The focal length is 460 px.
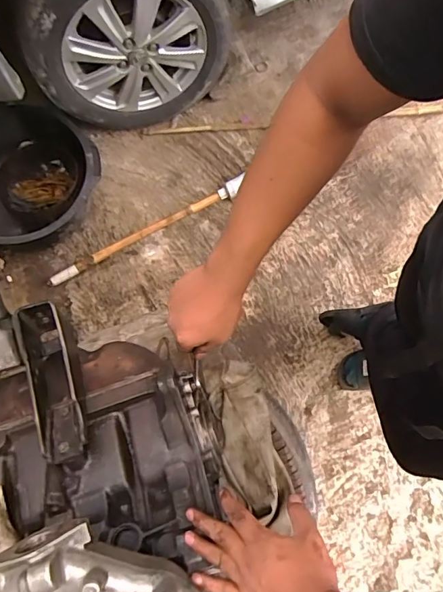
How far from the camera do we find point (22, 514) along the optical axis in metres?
0.550

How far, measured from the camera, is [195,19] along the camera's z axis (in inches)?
47.96

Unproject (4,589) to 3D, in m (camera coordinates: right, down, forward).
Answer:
(-0.184, 0.251, 0.410)

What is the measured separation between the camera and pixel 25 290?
1.382 metres

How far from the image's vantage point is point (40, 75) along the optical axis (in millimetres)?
1234

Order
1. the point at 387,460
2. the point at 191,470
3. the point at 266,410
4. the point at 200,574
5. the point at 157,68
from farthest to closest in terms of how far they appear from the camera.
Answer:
the point at 157,68
the point at 387,460
the point at 266,410
the point at 191,470
the point at 200,574

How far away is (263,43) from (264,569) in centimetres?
156.0

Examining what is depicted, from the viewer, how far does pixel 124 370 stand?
0.639m

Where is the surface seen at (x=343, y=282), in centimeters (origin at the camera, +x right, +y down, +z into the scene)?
(36.4, -4.1, 132.6)

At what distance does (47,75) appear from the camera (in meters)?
1.223

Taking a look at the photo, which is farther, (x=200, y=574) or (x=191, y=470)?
(x=191, y=470)

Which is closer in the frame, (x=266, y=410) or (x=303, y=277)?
(x=266, y=410)

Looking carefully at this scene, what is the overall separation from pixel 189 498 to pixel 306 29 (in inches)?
61.21

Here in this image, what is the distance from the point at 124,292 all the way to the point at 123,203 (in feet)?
0.963

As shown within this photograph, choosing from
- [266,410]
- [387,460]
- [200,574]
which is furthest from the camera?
[387,460]

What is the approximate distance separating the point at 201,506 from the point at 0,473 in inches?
9.85

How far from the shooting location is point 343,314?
3.945 feet

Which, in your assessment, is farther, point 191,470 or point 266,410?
point 266,410

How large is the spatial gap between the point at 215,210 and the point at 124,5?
58.4cm

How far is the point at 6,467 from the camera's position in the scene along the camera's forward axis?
0.578 metres

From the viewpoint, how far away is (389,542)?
114.4 cm

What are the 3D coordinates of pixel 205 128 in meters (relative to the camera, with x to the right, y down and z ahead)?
(-0.049, -0.548, 1.486)

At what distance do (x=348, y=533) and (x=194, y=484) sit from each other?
2.676 ft
